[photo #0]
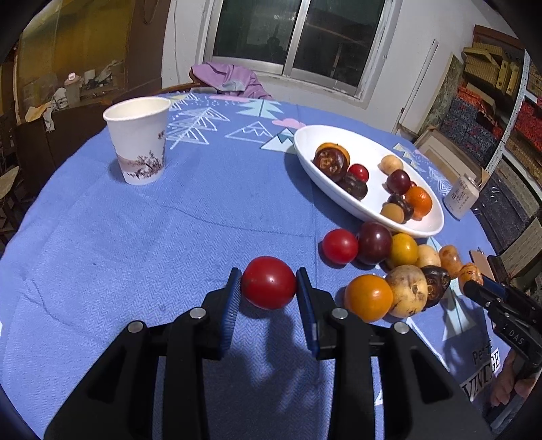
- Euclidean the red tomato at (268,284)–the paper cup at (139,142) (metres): 0.170
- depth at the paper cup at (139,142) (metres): 0.159
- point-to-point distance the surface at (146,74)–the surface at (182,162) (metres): 1.076
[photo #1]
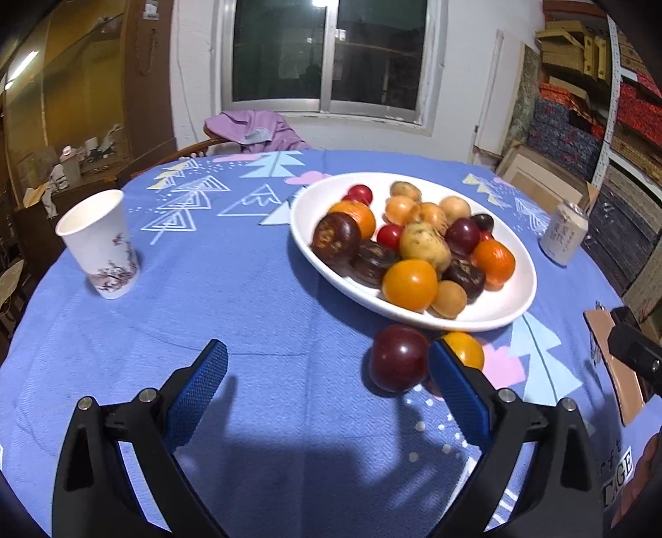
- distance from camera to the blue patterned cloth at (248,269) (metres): 0.218
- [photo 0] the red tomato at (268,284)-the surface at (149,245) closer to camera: red tomato at (268,284)
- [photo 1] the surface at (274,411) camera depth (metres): 0.129
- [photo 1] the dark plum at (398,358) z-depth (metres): 0.126
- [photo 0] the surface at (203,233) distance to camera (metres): 0.172
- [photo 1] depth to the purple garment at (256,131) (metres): 0.855
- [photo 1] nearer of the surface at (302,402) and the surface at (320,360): surface at (302,402)
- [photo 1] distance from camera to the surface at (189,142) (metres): 1.078
